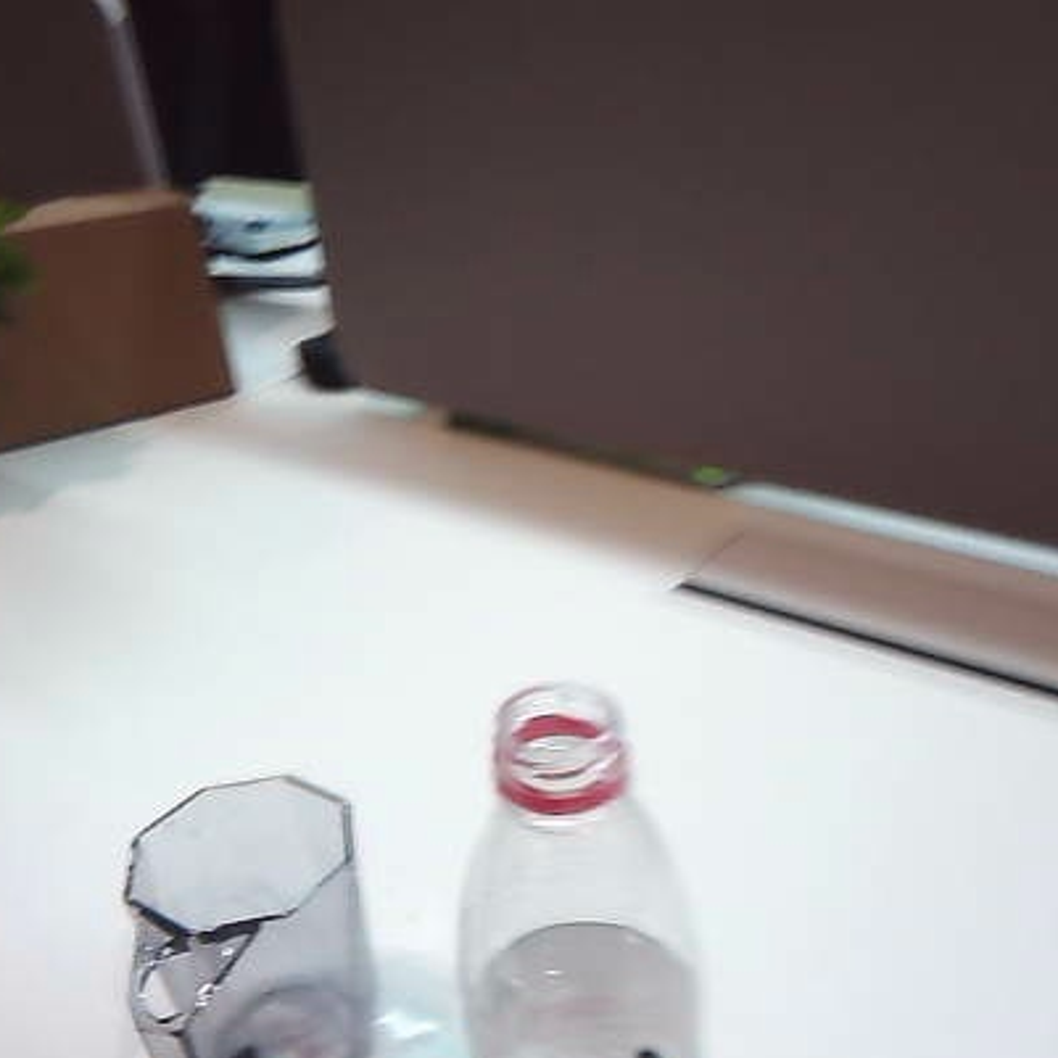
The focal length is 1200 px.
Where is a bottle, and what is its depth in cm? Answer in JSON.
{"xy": [573, 924], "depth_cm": 28.0}
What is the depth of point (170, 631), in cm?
76.5
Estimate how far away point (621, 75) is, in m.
0.759
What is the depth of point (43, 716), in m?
0.690
